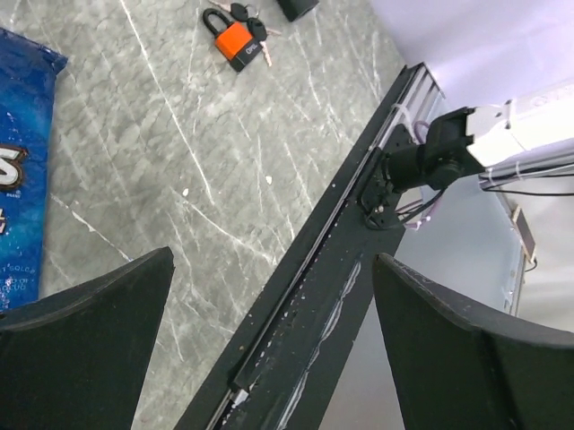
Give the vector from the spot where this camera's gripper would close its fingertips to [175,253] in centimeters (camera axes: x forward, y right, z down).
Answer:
(18.6, -10.0, 1.7)

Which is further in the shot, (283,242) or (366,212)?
(366,212)

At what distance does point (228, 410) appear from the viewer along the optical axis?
0.346 m

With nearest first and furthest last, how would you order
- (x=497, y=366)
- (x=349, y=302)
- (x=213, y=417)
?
(x=497, y=366) → (x=213, y=417) → (x=349, y=302)

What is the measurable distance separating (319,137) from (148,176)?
0.803 feet

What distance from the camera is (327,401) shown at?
41.9 centimetres

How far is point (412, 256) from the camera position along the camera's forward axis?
0.574 metres

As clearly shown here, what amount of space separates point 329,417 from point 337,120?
394mm

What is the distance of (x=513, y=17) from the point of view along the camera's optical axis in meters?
0.579

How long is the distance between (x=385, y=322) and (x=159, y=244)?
0.832 ft

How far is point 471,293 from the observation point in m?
0.687

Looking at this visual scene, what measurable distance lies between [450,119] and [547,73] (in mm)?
314

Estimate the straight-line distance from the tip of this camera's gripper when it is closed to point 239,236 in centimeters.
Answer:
23.7

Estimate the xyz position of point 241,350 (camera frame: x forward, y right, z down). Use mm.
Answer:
(369, -46, 141)

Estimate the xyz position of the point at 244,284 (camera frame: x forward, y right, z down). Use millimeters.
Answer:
(378, -44, 72)

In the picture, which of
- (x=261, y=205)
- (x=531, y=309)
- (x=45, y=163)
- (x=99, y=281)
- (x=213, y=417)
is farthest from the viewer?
(x=531, y=309)

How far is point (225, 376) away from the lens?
35.3cm

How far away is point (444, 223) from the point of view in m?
0.659

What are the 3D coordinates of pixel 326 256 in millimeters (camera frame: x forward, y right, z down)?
(456, 52, 51)

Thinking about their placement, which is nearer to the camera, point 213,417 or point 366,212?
point 213,417

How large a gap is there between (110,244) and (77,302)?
0.236 meters

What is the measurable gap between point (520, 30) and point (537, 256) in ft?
2.304

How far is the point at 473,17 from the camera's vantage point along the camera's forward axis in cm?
60.5

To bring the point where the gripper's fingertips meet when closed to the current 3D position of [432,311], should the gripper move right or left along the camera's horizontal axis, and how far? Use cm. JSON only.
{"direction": "right", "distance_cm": 4.2}

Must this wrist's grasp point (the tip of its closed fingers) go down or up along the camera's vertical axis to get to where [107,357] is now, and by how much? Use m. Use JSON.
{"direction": "down", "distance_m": 0.021}

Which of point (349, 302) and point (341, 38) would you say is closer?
point (349, 302)

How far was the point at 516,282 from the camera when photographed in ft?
2.755
